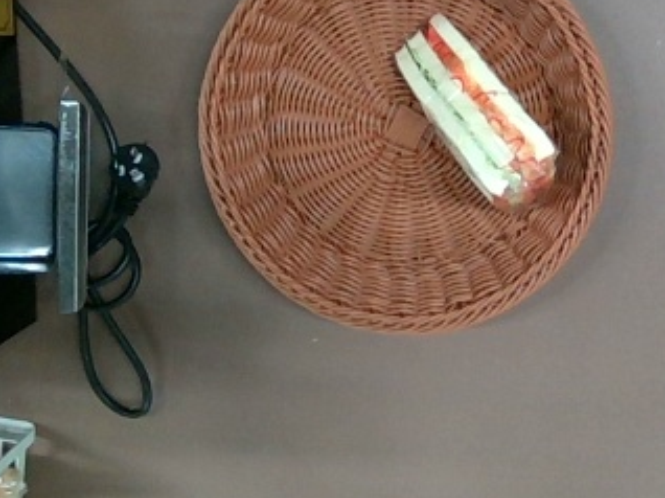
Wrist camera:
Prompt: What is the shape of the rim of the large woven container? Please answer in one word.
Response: Round

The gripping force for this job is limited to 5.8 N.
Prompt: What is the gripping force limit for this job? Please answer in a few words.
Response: 5.8 N

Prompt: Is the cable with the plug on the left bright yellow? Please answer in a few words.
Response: No, it is black.

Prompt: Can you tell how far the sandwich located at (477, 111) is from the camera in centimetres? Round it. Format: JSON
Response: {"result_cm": 52}

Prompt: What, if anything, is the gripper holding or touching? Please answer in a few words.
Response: Nothing visible.

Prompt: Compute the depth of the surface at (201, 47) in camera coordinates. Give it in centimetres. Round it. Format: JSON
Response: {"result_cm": 63}

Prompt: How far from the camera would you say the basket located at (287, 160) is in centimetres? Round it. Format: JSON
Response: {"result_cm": 62}

